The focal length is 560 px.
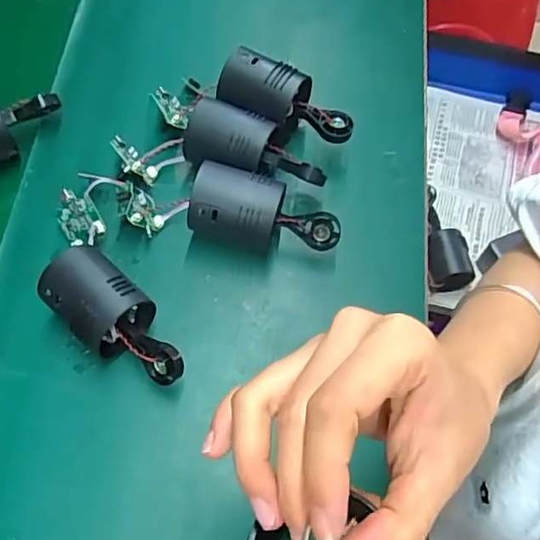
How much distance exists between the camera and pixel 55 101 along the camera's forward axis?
19.70 inches

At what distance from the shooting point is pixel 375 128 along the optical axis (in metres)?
0.540

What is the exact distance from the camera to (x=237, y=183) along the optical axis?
435 mm

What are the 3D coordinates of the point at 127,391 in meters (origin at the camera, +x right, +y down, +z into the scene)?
(-0.106, 0.092, 0.406)

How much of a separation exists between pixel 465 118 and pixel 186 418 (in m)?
0.721

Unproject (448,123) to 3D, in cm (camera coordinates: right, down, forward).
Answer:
(27.6, -21.9, 91.9)

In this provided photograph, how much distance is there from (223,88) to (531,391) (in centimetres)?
33.4

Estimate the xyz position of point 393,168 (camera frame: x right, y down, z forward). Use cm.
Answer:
(10.9, -8.6, 52.0)

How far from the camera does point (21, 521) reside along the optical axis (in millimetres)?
362

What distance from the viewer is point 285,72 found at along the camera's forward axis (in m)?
0.486

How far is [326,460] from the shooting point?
162mm

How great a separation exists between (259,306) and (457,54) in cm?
65.9

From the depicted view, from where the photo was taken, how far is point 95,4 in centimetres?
60.7

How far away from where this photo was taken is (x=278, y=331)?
43.0cm

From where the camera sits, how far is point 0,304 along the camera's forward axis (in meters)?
0.432

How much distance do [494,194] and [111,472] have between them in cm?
69.2

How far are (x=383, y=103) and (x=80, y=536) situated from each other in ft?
1.504
